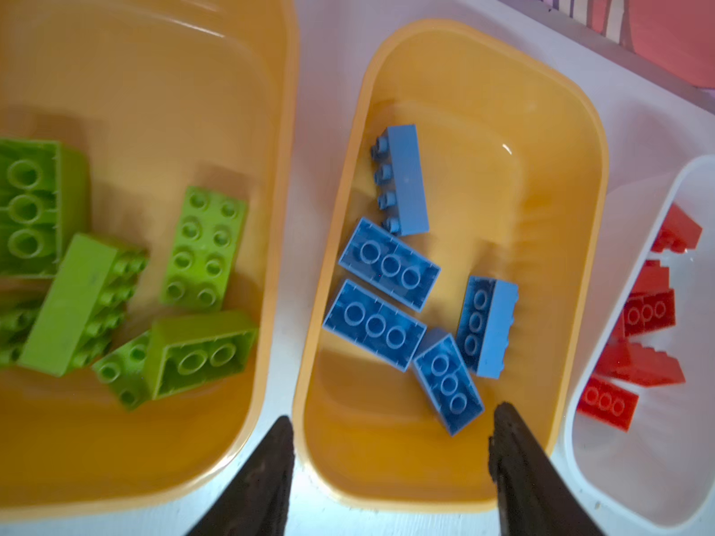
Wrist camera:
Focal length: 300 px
Question: What distance is the lime green lego at (93, 287) from the camera at?
[A] 296 millimeters [B] 149 millimeters [C] 75 millimeters [D] 591 millimeters
Answer: [B] 149 millimeters

Question: How wide is the blue lego at (394, 149), so I know how far to open the claw?
[A] 16 millimeters [B] 32 millimeters
Answer: [B] 32 millimeters

Question: What is the direct line distance between the blue lego at (394, 149) and the chunky blue studded plastic brick at (361, 319)?
[A] 102 millimeters [B] 178 millimeters [C] 58 millimeters
Answer: [A] 102 millimeters

